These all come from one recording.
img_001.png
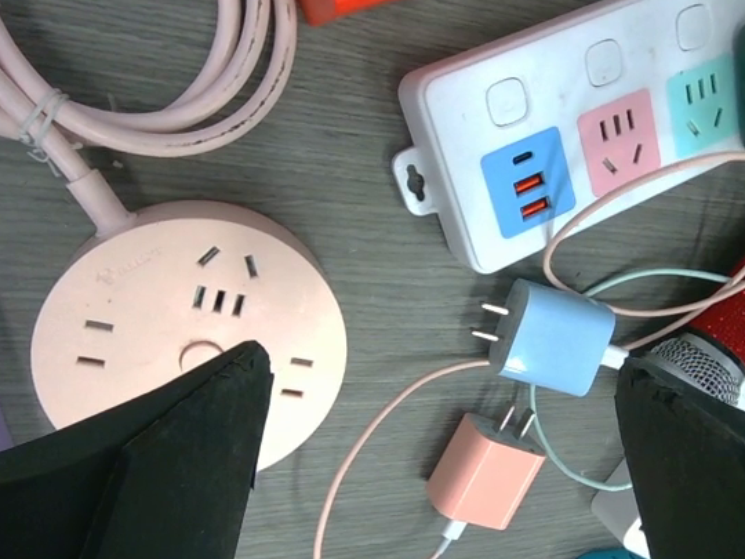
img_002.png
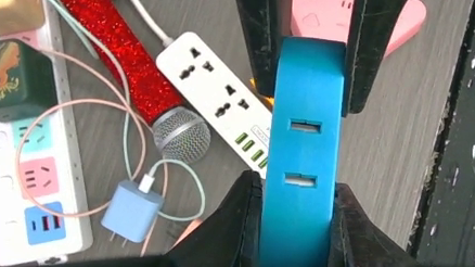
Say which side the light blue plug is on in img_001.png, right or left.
Right.
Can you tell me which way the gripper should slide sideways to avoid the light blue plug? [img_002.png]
Right.
